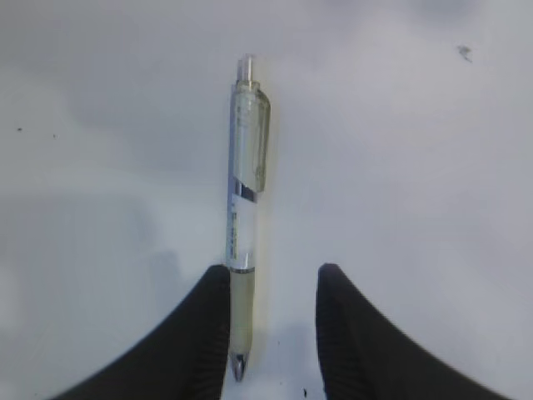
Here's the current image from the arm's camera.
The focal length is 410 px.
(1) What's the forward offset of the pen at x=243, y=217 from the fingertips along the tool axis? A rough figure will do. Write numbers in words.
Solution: six centimetres
